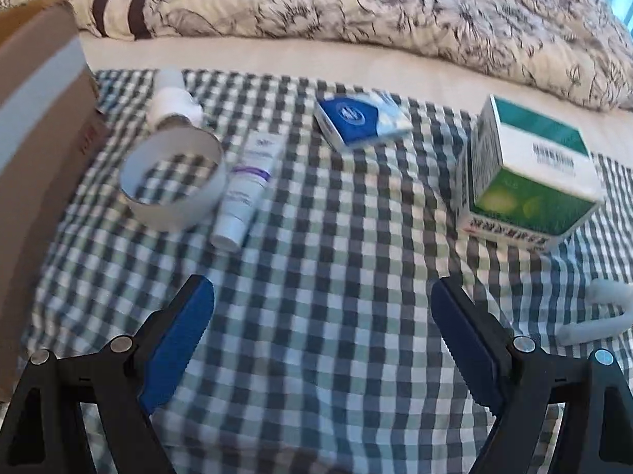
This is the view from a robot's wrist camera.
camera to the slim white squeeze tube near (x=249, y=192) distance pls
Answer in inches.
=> Seen from the camera, the slim white squeeze tube near (x=249, y=192) lies at a depth of 8.5 inches.
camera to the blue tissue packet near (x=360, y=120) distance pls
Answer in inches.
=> Seen from the camera, the blue tissue packet near (x=360, y=120) lies at a depth of 10.1 inches.
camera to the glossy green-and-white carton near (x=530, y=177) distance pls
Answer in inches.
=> Seen from the camera, the glossy green-and-white carton near (x=530, y=177) lies at a depth of 6.2 inches.
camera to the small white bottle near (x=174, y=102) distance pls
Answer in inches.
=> Seen from the camera, the small white bottle near (x=174, y=102) lies at a depth of 9.1 inches.
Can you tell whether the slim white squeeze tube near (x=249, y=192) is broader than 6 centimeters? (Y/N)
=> N.
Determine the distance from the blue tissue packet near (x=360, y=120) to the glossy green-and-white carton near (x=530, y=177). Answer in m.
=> From the blue tissue packet near (x=360, y=120) to the glossy green-and-white carton near (x=530, y=177) it is 0.144 meters.
